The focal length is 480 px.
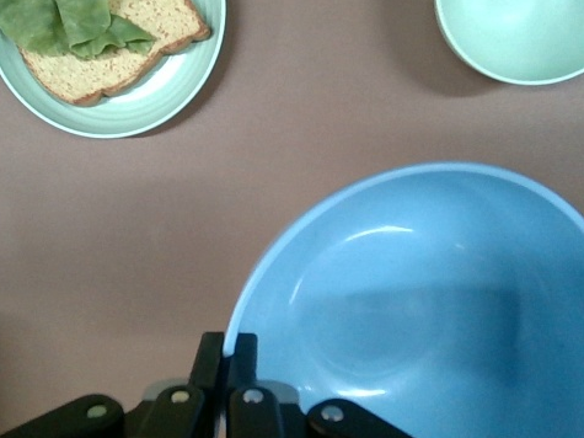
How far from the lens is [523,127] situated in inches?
15.33

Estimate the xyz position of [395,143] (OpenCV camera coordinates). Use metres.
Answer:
(0.084, -0.062, 0.395)

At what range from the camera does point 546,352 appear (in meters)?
0.18

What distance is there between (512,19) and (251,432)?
0.37 m

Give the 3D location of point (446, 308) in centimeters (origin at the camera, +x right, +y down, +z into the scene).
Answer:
(6.1, 3.5, 19.5)

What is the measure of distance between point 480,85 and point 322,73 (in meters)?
0.12

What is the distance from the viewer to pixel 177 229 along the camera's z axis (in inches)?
16.34

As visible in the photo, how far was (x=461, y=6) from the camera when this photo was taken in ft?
1.18

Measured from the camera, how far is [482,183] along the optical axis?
158mm

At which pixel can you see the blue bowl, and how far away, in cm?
(439, 315), 19.7 cm

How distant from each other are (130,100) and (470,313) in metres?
0.32

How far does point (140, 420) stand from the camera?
0.11 metres

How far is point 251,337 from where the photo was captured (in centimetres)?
15.7

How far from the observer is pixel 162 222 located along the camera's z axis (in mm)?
414

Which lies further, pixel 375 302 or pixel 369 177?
pixel 375 302

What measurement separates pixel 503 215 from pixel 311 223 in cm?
6.5

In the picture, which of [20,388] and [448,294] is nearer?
[448,294]

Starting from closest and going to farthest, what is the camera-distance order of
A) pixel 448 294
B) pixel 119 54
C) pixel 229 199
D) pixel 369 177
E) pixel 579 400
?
pixel 369 177 < pixel 579 400 < pixel 448 294 < pixel 119 54 < pixel 229 199
